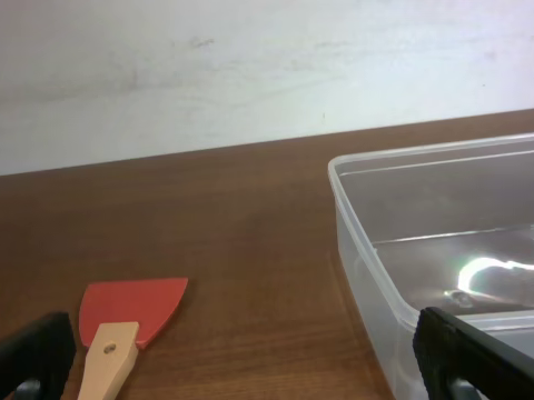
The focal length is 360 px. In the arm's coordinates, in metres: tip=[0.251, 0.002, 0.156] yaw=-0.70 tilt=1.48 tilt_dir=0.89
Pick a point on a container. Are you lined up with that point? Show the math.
Container: pixel (470, 216)
Where the gripper would land if lowered vertically: below the picture
Gap right in the picture ≈ 0.204 m
Gap up in the picture ≈ 0.230 m
Picture right, in the arm's axes = (cos(yaw), sin(yaw)) = (cos(-0.70), sin(-0.70)) = (0.765, -0.644)
Picture up, in the arm's axes = (-sin(yaw), cos(yaw)) = (0.644, 0.765)
Move = gap right × picture right + gap up × picture up = 0.204 × (0.765, -0.644) + 0.230 × (0.644, 0.765) = (0.304, 0.045) m
New position = tip + move = (0.251, 0.002) + (0.304, 0.045) = (0.555, 0.047) m
Length of the move = √(0.304² + 0.045²) = 0.307 m
Lined up (within 0.02 m)? 0.307 ≥ 0.02, so no
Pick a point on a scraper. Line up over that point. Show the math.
Scraper: pixel (128, 307)
Where the gripper would land if lowered vertically: below the picture
Gap right in the picture ≈ -0.120 m
Gap up in the picture ≈ 0.154 m
Picture right, in the arm's axes = (cos(yaw), sin(yaw)) = (cos(-0.70), sin(-0.70)) = (0.765, -0.644)
Picture up, in the arm's axes = (-sin(yaw), cos(yaw)) = (0.644, 0.765)
Move = gap right × picture right + gap up × picture up = -0.120 × (0.765, -0.644) + 0.154 × (0.644, 0.765) = (0.007, 0.195) m
New position = tip + move = (0.251, 0.002) + (0.007, 0.195) = (0.258, 0.197) m
Length of the move = √(0.007² + 0.195²) = 0.195 m
Already lined up (within 0.02 m)? 0.195 ≥ 0.02, so no
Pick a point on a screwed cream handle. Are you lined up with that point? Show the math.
Screwed cream handle: pixel (110, 357)
Where the gripper would land if lowered vertically: below the picture
Gap right in the picture ≈ -0.119 m
Gap up in the picture ≈ 0.104 m
Picture right, in the arm's axes = (cos(yaw), sin(yaw)) = (cos(-0.70), sin(-0.70)) = (0.765, -0.644)
Picture up, in the arm's axes = (-sin(yaw), cos(yaw)) = (0.644, 0.765)
Move = gap right × picture right + gap up × picture up = -0.119 × (0.765, -0.644) + 0.104 × (0.644, 0.765) = (-0.024, 0.156) m
New position = tip + move = (0.251, 0.002) + (-0.024, 0.156) = (0.227, 0.158) m
Length of the move = √((-0.024)² + 0.156²) = 0.158 m
Lined up (within 0.02 m)? 0.158 ≥ 0.02, so no
